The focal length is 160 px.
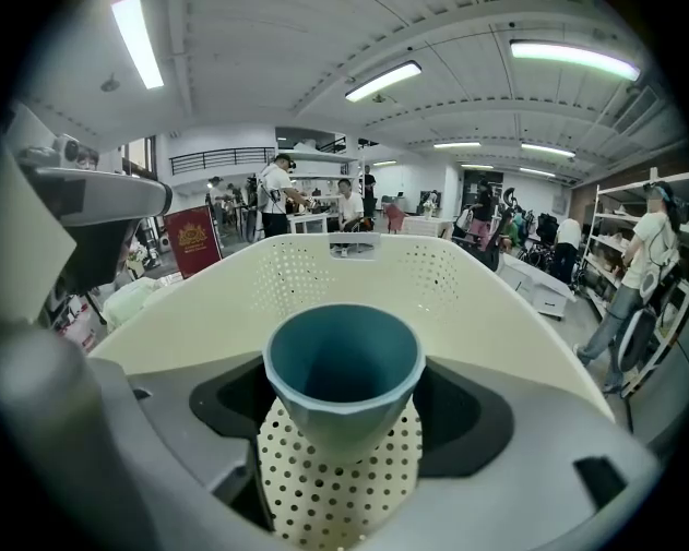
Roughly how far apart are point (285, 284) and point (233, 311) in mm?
100

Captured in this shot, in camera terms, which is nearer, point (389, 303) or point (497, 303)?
point (497, 303)

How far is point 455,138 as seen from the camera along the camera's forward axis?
3145 mm

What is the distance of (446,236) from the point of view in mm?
2625

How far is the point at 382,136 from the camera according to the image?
3.77 m

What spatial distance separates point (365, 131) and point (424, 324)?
16.587 ft

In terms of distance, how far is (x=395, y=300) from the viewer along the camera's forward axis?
0.802 feet

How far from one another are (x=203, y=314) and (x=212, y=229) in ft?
1.55

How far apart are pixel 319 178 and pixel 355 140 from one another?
1.71m

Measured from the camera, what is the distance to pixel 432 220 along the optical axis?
2.37 meters

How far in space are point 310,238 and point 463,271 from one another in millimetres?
199

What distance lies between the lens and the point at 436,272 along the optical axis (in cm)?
20.6

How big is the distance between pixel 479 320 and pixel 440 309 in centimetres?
7.9

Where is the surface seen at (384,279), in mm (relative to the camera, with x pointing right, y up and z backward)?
(59, -6, -236)

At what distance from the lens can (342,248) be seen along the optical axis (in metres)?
2.93

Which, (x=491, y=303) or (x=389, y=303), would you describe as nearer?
(x=491, y=303)

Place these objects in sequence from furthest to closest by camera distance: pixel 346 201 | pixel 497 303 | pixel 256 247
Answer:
1. pixel 346 201
2. pixel 256 247
3. pixel 497 303

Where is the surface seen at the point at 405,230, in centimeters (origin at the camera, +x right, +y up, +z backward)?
(104.5, 76.8, -266.8)

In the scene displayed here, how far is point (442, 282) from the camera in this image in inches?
7.70

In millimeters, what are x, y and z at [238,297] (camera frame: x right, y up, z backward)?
(-123, -25, -173)

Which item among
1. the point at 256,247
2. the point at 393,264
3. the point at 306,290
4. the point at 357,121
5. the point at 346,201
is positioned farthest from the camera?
the point at 357,121

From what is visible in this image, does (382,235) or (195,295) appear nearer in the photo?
(195,295)

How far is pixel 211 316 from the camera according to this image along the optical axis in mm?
133
